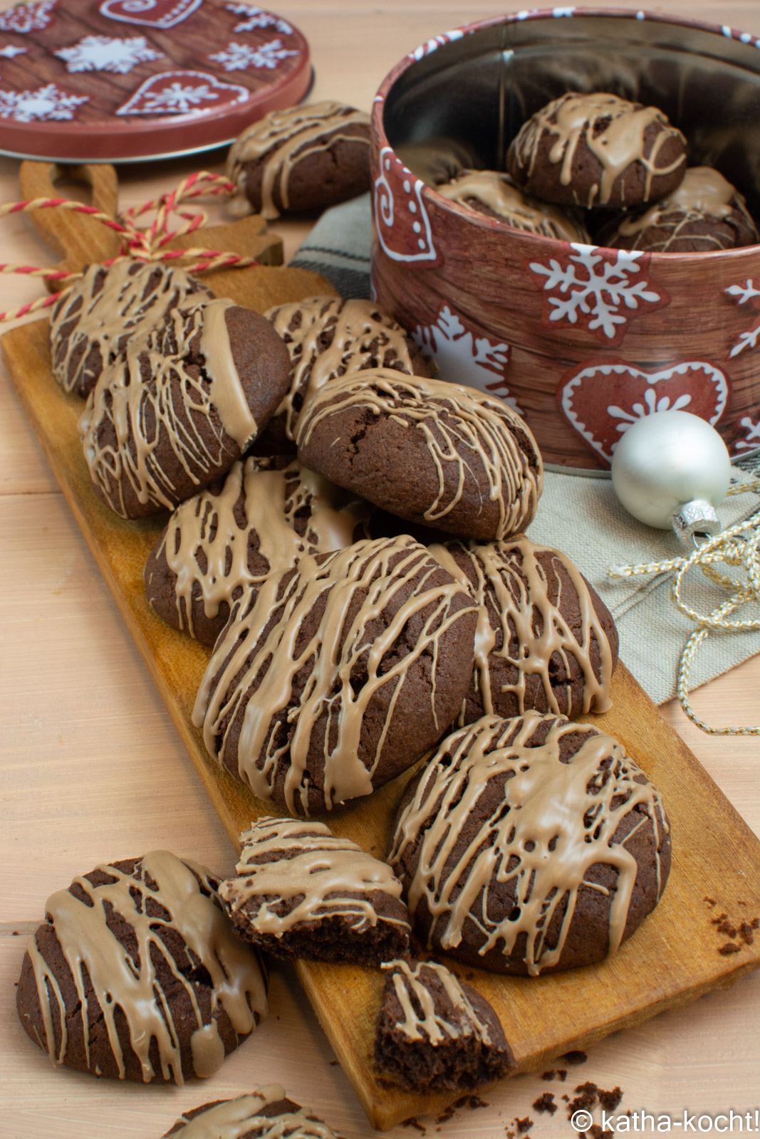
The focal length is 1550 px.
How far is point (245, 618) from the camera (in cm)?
42.9
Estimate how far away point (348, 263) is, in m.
0.599
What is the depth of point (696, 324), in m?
0.465
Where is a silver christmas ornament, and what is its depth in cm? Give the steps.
Pixel: (672, 473)
Opposite edges: (643, 417), (704, 533)
Size in the image = sqrt((704 - 643)^2 + (533 - 417)^2) = 131 px
Actual size: about 4.0 cm
Depth = focal length * actual size / size in the image = 1550 * 4.0 / 131 = 47.3 cm
